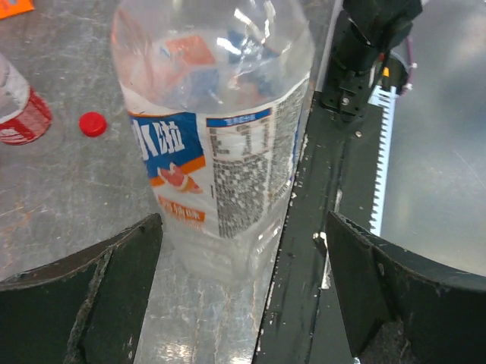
The left-right offset of the red cap seen at (x=93, y=123) with respect to the end effector is 7.6 inches to the left.
The remaining forward travel before the fingers are even with the red cap seen at (x=93, y=123) is 8.7 inches.
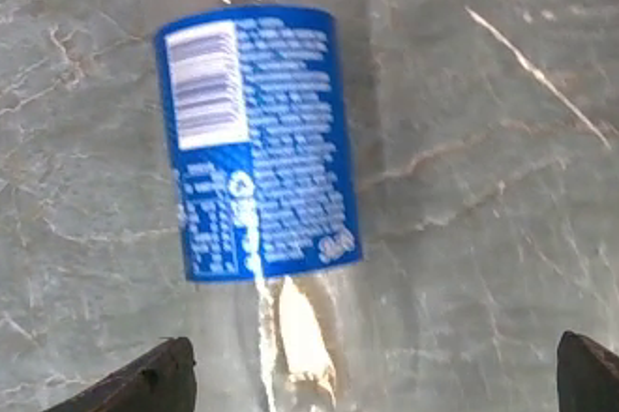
The left-right offset of the blue-labelled bottle seen at (x=257, y=139) with respect to the end effector is 1.3 inches to the left.
The remaining forward travel before the fingers are even with the blue-labelled bottle seen at (x=257, y=139) is 3.1 inches.
